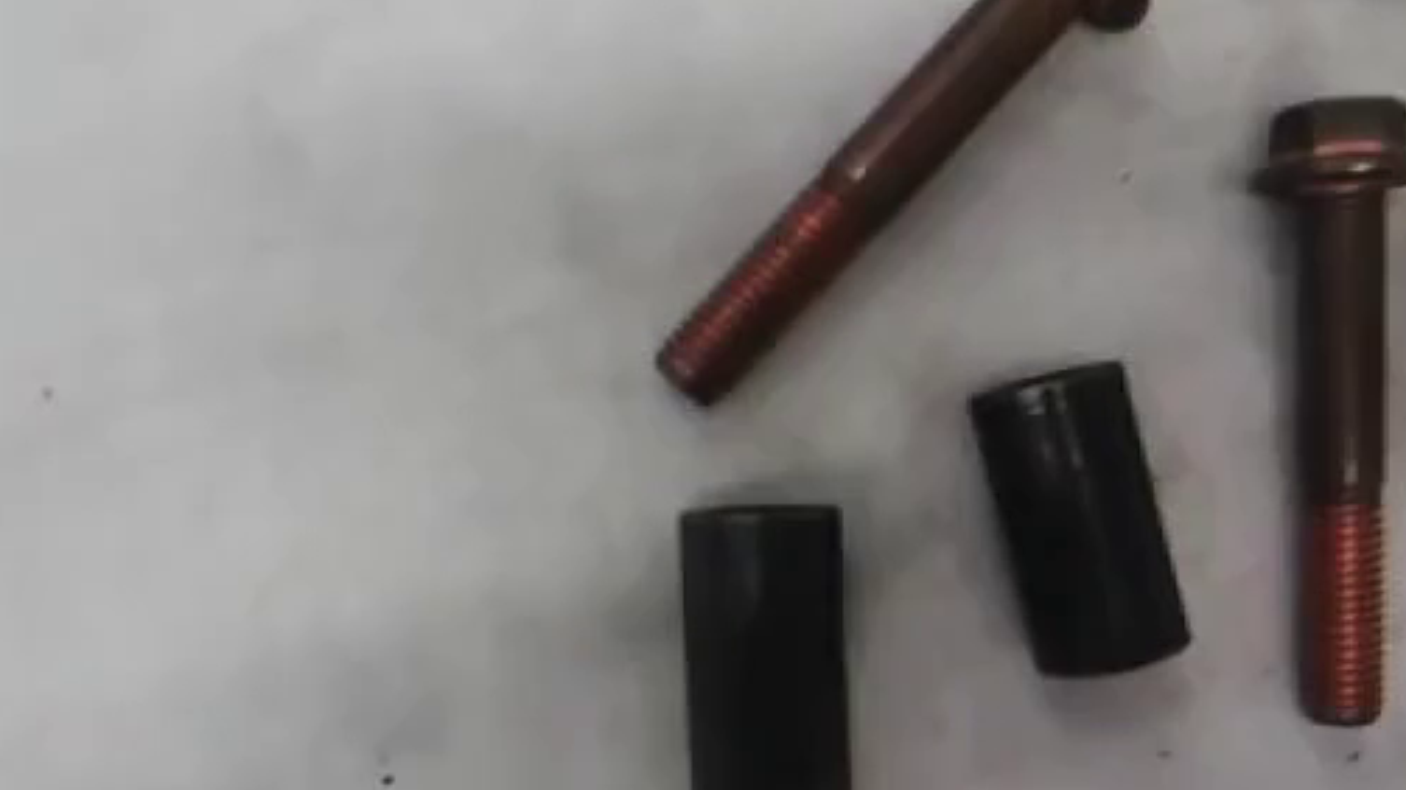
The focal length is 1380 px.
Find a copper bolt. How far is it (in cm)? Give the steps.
Location: (1340, 152)
Edges: (1300, 642), (1353, 99)
Size in the image = sqrt((1353 - 1300)**2 + (642 - 99)**2) = 546 px
Actual size ~ 6.3 cm
Distance = focal length * actual size / size in the image = 1380 * 6.3 / 546 = 15.9 cm
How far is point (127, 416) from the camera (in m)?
0.143
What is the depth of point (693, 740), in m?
0.149
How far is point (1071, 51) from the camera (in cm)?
16.3
